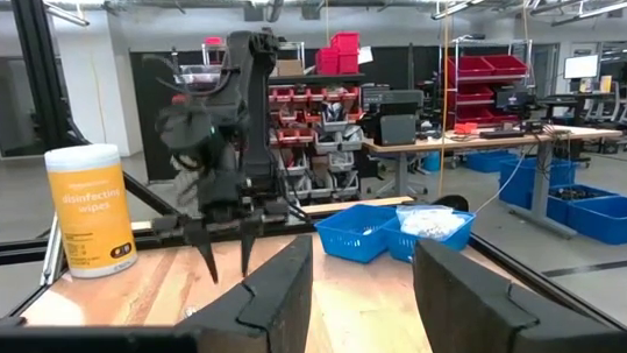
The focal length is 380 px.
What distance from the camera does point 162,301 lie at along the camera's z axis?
0.548 m

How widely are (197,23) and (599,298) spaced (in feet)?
17.853

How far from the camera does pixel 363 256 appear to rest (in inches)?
24.62

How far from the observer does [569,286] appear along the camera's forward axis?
2.018 m

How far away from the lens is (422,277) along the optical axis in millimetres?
94

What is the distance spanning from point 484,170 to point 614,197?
1.722 meters

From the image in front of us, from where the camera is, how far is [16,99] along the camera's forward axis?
17.348 feet

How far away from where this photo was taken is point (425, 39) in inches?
211.91

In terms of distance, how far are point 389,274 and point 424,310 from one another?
0.517 meters

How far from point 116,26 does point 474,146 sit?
5.055 metres

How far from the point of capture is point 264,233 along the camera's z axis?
774mm

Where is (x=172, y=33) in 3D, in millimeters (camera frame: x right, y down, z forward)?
(-1965, -1996, 5349)

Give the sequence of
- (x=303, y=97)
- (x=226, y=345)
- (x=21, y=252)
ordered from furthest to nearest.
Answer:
(x=303, y=97) > (x=21, y=252) > (x=226, y=345)

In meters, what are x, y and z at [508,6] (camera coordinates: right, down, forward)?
(2.794, -2.425, 5.323)

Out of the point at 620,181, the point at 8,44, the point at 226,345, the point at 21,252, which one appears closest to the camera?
the point at 226,345

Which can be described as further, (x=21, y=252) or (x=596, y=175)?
(x=596, y=175)

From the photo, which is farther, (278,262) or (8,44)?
(8,44)

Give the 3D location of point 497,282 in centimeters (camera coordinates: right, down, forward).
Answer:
(3.7, 2.1, 7.3)

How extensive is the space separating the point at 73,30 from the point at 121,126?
1371 mm

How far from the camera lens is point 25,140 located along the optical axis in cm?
539.2

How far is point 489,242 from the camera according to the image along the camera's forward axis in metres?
0.638

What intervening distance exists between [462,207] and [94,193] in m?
0.720

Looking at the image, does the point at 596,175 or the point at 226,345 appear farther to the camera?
the point at 596,175
